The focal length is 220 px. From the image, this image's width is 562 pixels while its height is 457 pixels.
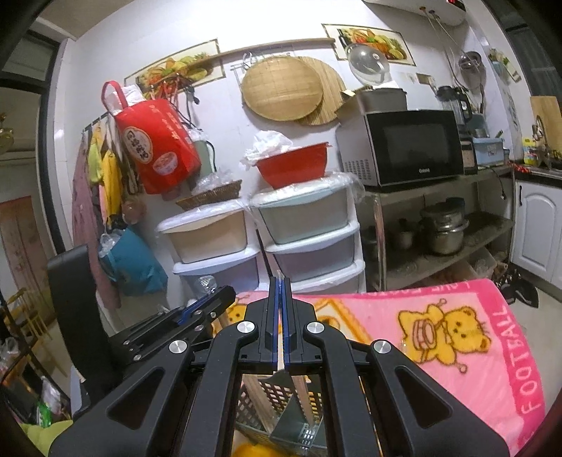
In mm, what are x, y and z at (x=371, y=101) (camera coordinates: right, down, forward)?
(328, -456, 611)

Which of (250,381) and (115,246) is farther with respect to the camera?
(115,246)

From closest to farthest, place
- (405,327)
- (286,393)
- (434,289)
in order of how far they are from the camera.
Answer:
(286,393), (405,327), (434,289)

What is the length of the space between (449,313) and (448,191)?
43.01 inches

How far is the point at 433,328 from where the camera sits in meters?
0.333

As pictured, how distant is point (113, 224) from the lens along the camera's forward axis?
827 mm

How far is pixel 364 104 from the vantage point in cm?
63.1

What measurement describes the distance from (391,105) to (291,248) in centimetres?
63.5

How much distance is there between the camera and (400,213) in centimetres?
105.8

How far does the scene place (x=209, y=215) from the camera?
2.202ft

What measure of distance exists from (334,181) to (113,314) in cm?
149.4

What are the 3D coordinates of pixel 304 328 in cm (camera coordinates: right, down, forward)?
(1.0, 4.0, 8.1)

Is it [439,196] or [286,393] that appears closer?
[286,393]

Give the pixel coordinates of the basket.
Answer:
[281, 407]

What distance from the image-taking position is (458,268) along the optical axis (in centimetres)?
83.7

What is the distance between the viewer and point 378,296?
509 mm

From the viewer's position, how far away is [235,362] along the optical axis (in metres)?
0.062

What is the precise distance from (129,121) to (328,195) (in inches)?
30.39
